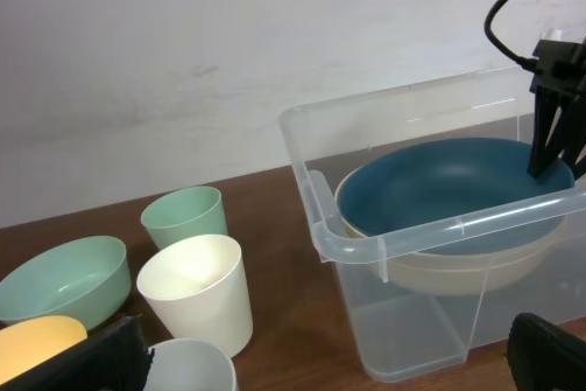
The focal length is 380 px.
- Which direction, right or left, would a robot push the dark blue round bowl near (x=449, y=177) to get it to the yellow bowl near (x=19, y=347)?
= left
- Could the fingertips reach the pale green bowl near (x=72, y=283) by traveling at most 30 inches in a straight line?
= Yes
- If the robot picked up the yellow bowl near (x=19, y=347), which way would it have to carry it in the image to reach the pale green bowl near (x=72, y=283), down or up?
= up
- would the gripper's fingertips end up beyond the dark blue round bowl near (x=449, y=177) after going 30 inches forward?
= Yes
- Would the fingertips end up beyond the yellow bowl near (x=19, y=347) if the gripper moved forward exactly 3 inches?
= No
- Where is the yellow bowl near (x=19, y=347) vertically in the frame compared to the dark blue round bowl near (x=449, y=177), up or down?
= down
